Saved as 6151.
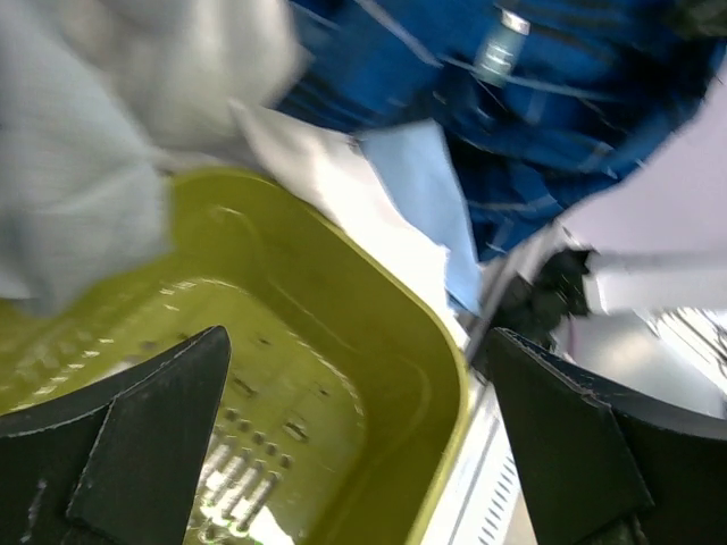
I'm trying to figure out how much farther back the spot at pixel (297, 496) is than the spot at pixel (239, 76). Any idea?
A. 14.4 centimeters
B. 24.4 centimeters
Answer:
A
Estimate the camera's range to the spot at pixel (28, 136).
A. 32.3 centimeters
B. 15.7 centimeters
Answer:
B
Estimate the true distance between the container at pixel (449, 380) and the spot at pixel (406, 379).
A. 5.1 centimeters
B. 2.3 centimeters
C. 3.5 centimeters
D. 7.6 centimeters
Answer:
A
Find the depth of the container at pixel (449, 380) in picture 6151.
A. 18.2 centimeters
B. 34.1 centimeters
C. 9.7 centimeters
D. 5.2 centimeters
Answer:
B
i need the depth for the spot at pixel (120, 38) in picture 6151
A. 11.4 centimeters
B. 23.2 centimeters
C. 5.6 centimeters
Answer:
B
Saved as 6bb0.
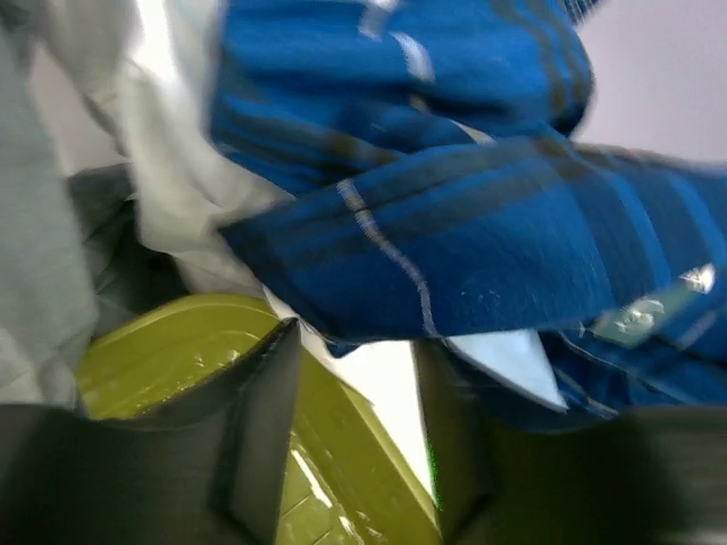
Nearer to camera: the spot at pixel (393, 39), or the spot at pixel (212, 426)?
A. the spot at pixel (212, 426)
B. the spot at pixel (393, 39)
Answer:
A
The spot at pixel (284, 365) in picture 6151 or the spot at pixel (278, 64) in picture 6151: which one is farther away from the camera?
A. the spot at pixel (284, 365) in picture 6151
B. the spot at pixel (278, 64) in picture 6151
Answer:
A
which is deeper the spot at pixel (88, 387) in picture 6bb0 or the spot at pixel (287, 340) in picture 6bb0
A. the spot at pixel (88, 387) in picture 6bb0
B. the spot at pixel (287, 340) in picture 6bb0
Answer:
A
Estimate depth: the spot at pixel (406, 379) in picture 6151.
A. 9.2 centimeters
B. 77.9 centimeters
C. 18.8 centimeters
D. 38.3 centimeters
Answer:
D
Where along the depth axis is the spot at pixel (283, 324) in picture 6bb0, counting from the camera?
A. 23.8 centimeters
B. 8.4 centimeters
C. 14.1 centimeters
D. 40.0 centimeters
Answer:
C
